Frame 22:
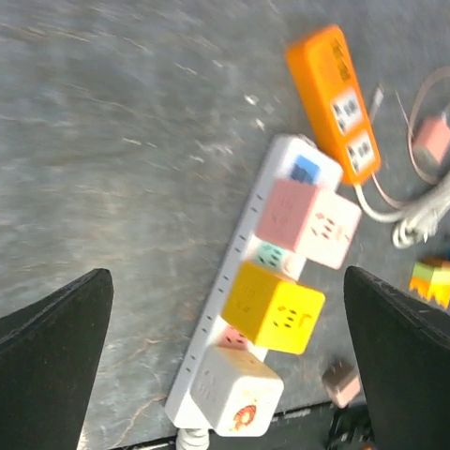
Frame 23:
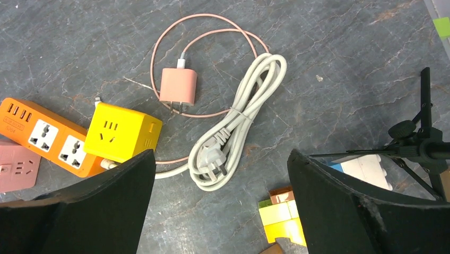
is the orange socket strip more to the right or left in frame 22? right
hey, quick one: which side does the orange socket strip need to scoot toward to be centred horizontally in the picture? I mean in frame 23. right
